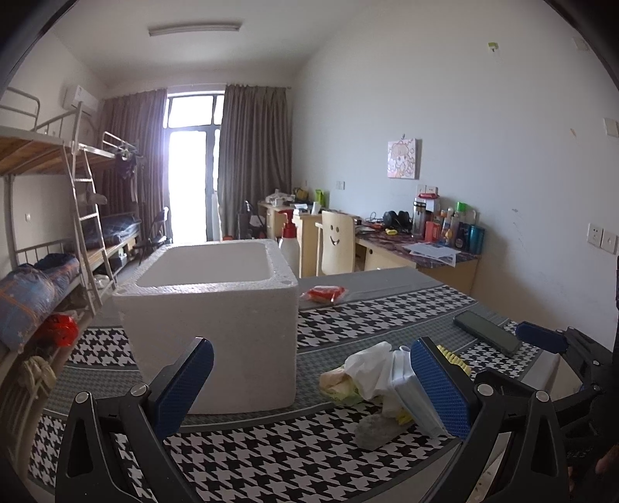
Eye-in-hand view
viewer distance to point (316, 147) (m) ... 2.78
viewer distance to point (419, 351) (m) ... 0.09
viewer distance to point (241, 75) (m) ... 2.81
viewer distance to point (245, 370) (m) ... 0.21
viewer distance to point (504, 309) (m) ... 0.94
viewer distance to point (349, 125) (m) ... 2.05
